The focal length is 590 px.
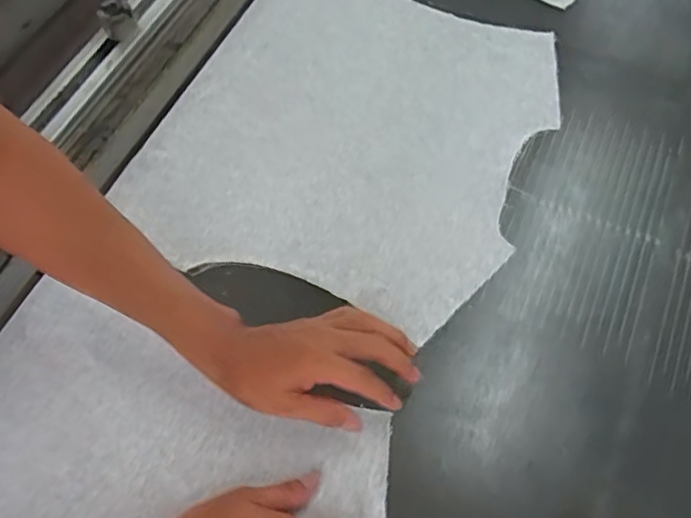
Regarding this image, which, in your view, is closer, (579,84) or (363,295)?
(363,295)

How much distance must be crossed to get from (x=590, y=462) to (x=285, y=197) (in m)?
0.383

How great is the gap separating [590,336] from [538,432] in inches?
4.19

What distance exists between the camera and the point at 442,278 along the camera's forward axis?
569mm

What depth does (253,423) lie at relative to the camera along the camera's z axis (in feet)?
1.666

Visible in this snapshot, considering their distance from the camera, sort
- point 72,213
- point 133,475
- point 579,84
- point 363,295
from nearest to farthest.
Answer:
point 72,213 → point 133,475 → point 363,295 → point 579,84

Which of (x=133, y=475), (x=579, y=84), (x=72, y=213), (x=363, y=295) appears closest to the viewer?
(x=72, y=213)

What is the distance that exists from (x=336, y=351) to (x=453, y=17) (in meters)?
0.473

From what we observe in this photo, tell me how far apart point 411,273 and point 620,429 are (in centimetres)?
23.1

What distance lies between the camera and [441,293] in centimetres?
56.4

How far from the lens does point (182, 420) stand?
20.23 inches

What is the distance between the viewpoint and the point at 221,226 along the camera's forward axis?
60.1cm

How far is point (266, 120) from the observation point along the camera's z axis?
67.2 cm

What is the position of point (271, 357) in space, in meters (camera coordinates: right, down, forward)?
(-0.057, 0.077, 0.459)

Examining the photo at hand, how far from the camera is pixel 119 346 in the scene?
0.544 meters

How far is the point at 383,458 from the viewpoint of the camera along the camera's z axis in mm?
490

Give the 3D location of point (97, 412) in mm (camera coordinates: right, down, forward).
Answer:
(-216, 134, 517)

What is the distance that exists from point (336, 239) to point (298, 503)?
0.826ft

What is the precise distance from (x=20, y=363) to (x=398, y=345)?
0.344 metres

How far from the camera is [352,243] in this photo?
585 mm

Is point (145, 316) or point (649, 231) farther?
point (649, 231)

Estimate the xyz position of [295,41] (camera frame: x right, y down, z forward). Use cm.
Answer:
(-5.9, -25.9, 71.6)

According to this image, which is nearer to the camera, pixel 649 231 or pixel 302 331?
pixel 302 331
